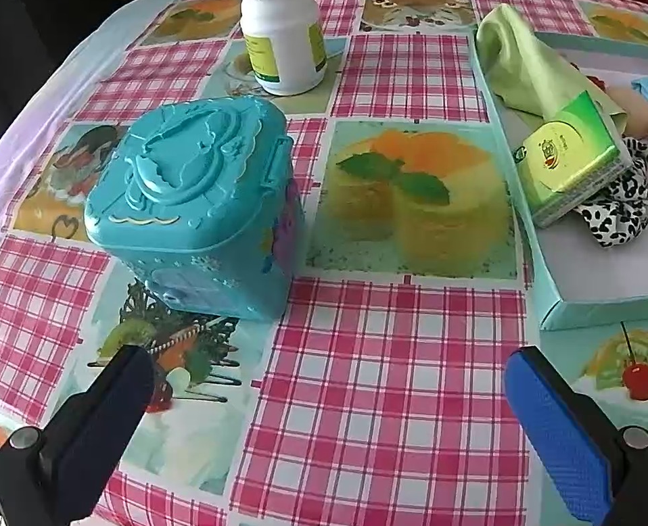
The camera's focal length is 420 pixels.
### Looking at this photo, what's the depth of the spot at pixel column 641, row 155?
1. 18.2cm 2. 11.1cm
1.

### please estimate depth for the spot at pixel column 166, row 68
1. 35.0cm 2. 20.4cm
1.

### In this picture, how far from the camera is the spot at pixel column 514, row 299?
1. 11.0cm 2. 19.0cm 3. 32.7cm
2.

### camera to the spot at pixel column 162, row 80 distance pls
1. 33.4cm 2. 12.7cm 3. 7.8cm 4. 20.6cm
1.

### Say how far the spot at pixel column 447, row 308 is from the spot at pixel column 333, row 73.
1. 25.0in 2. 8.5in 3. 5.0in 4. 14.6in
2.

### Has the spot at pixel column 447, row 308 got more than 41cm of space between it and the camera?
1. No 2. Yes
1.

